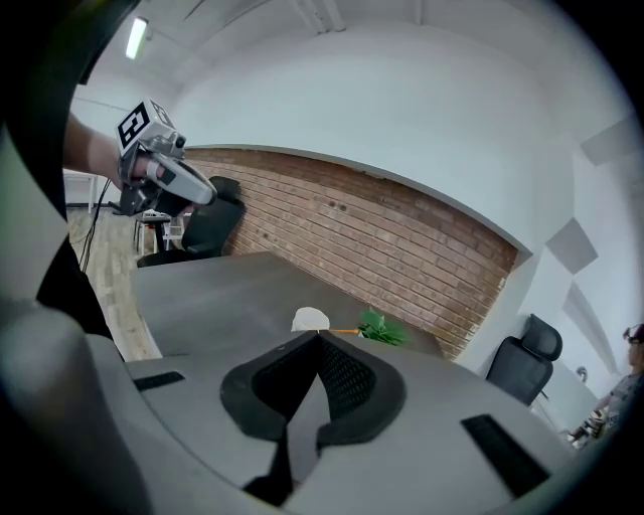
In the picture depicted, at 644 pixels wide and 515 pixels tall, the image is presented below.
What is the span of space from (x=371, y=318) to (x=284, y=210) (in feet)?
2.78

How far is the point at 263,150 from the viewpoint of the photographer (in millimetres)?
943

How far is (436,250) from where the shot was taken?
2.290 feet

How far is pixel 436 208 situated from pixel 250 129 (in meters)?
1.35

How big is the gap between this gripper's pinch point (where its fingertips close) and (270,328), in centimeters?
38.9

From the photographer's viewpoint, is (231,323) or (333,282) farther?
(333,282)

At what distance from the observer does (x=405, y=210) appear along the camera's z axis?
736 mm

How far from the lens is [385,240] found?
78.6 cm

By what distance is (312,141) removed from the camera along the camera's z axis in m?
0.73

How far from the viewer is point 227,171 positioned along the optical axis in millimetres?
1152

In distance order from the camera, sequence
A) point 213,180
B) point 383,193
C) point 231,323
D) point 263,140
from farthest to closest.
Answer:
1. point 213,180
2. point 263,140
3. point 383,193
4. point 231,323

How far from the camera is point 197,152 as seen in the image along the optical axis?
1.34 metres

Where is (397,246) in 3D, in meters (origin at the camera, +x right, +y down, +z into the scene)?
(0.404, -0.048, 0.767)

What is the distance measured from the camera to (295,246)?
97.4cm

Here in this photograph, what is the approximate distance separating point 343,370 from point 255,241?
114.9 centimetres

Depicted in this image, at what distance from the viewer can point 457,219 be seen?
0.64 metres

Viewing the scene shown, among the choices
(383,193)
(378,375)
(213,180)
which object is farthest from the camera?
(213,180)

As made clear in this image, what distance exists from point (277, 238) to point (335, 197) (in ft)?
1.56

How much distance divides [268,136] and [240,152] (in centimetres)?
44.9

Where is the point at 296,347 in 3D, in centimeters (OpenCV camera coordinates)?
(-1.6, 5.6, 8.5)

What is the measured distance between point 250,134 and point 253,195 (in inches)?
18.46

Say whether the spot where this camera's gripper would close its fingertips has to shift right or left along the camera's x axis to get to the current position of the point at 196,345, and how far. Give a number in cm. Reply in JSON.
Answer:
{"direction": "left", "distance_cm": 28.6}

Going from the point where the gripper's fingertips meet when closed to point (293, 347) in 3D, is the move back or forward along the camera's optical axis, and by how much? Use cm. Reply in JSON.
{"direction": "back", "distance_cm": 2.2}

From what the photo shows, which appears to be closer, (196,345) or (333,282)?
(196,345)

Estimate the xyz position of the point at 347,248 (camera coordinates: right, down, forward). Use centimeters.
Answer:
(14.3, -4.0, 86.2)

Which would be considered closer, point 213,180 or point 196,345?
point 196,345

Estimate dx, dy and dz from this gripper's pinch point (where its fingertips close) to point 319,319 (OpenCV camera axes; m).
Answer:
(-0.003, 0.144, 0.345)
